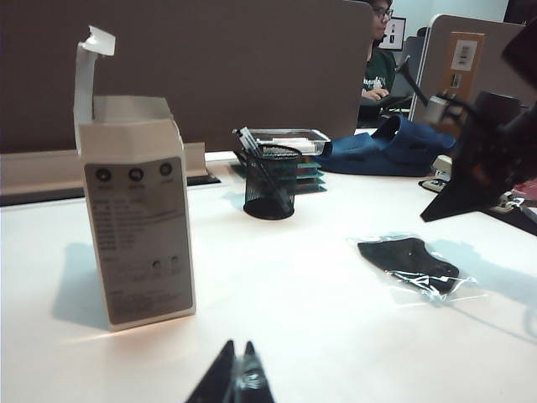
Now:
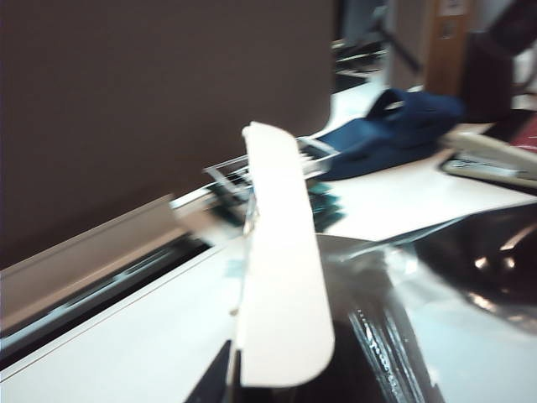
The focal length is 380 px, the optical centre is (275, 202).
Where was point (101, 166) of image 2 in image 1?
hidden
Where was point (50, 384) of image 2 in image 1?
[87, 213]
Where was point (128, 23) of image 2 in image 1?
[211, 17]
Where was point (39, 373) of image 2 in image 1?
[82, 207]
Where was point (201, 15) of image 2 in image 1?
[263, 25]
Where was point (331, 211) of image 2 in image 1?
[316, 183]
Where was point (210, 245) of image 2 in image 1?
[220, 181]
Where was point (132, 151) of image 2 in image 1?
[188, 104]
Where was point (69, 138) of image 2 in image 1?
[150, 81]
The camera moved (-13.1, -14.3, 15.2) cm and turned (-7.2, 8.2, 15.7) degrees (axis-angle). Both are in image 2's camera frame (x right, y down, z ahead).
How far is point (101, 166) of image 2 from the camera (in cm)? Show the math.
Match in image 1: hidden, so can't triangulate
Depth ≈ 52.4 cm
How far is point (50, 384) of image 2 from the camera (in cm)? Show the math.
Match in image 1: (87, 213)
Lens distortion: small
Corrected for the turn = (87, 213) rotated by (7.2, -8.2, -15.7) degrees = (20, 227)
Disparity in y = 227 - 384 = -157 px
Pixels from centre = 227 - 202 = 25 px
Depth = (focal length · move down - pixels from centre · move ahead) / disparity = (380 · (-14.3) - 25 · 15.2) / (-157) = (-5434 - 380) / (-157) = -5814 / (-157) = 37.0 cm
